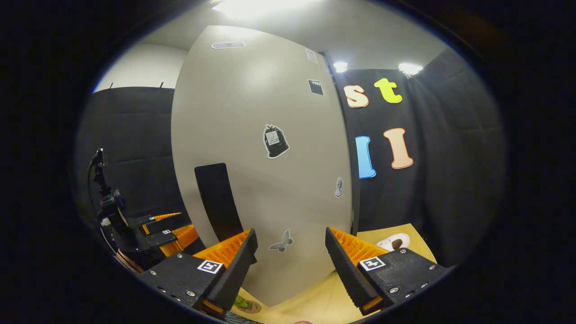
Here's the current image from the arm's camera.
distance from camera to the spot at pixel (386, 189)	74.8cm.
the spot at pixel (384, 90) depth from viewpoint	79.1cm.
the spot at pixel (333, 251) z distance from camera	10.3cm.
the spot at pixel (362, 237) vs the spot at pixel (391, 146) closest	The spot at pixel (362, 237).
